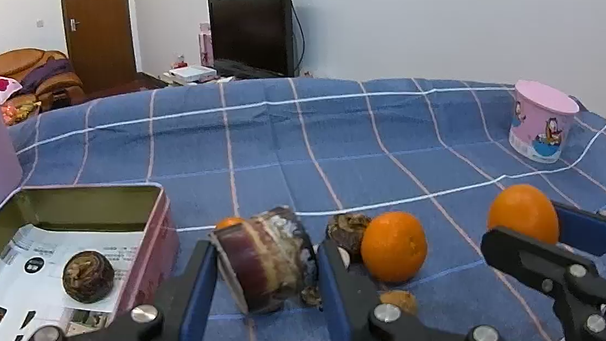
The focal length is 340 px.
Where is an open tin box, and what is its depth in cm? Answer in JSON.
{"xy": [144, 273], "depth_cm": 17.1}
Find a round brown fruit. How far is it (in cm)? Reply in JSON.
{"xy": [88, 276], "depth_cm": 18.5}
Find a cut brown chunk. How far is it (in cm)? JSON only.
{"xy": [265, 273], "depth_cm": 10.6}
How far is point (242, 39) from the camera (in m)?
1.834
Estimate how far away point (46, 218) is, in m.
0.252
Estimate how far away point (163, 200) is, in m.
0.222
